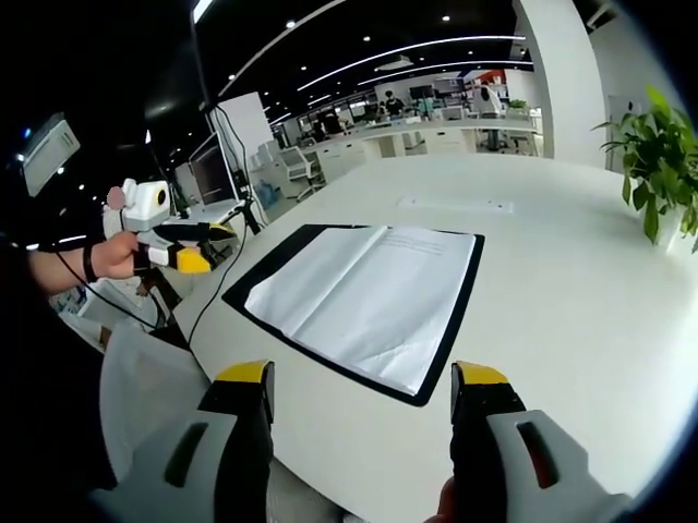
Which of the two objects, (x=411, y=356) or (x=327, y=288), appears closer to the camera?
(x=411, y=356)

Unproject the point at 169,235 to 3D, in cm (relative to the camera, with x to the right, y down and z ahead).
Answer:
(-29.1, -4.7, 26.6)

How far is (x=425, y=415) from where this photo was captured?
0.18 meters

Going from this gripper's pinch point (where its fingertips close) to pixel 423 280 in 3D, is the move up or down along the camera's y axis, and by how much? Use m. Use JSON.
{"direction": "up", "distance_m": 0.041}

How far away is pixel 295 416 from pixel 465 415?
223 mm

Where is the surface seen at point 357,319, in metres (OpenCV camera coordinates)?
(-0.001, 0.070, 0.299)

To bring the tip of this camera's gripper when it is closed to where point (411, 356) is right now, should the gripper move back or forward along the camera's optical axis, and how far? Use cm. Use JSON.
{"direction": "forward", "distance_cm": 10.5}

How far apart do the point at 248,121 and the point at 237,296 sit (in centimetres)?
476.5

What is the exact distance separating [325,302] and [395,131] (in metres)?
2.72

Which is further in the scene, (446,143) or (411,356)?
(446,143)

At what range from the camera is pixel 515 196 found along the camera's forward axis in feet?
1.53

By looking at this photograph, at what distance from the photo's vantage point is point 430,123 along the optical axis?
2.42 meters

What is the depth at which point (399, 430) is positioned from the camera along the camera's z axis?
0.18 m

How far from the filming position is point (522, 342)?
0.20m

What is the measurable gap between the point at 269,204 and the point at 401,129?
251.8 centimetres

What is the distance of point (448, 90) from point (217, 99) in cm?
477.6

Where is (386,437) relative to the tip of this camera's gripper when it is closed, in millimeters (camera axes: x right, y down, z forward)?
(24, 103, 51)

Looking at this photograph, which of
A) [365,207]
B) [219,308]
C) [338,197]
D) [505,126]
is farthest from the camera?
[505,126]

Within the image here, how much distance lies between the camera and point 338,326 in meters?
0.30

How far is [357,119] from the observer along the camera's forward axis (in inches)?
184.39

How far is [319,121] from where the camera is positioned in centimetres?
454.5

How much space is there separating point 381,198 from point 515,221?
38.4 cm

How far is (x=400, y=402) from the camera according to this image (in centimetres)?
20.3

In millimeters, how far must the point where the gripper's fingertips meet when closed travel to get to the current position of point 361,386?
127

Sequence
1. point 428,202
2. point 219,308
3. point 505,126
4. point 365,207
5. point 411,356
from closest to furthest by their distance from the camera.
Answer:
point 411,356
point 219,308
point 428,202
point 365,207
point 505,126

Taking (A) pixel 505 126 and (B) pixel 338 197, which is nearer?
(B) pixel 338 197

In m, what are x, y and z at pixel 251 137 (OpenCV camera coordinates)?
(-2.124, -2.569, 3.718)
